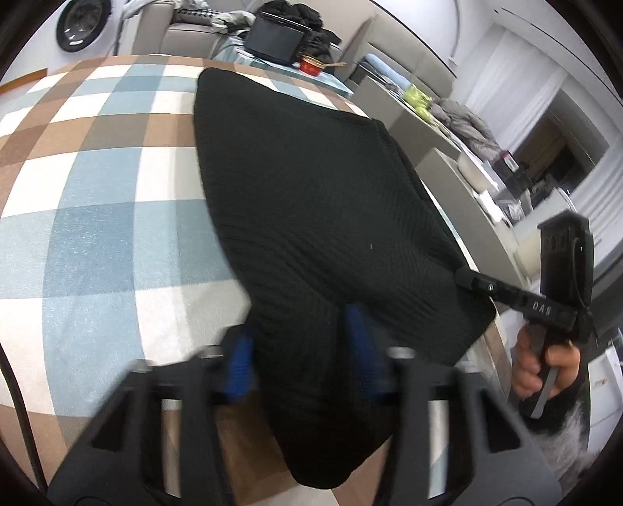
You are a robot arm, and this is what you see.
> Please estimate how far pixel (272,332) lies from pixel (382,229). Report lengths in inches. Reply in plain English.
Around 6.0 in, point to point.
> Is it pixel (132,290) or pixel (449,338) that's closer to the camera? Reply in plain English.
That would be pixel (132,290).
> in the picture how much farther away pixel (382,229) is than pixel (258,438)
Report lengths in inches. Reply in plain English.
The gap is 5.1 in.
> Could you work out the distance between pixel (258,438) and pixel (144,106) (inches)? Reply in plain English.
It comes to 13.1 in.
